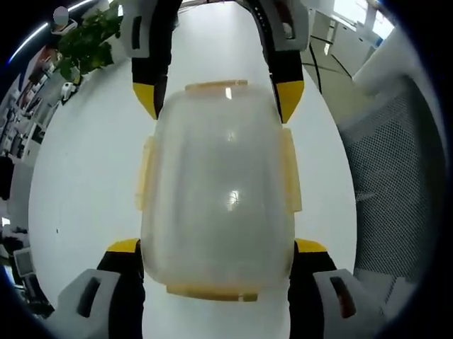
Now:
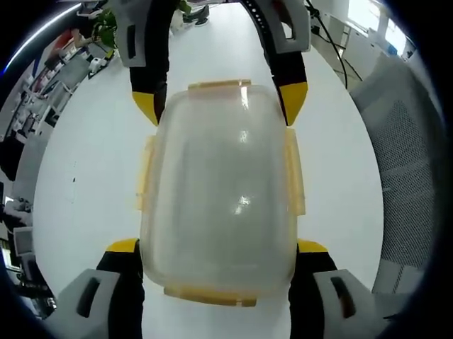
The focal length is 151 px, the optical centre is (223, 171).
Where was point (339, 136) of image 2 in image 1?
[308, 205]
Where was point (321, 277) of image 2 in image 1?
on the gripper
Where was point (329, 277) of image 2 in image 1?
on the gripper
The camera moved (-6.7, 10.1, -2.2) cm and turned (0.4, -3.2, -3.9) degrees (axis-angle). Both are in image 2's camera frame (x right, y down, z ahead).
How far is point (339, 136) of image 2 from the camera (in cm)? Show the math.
Match in image 1: (308, 205)
Lens distortion: too large to triangulate
Depth by eye ≈ 17.0 cm
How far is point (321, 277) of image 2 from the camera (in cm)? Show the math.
Match in image 1: it moves with the camera, so can't triangulate
Depth by eye ≈ 5.2 cm
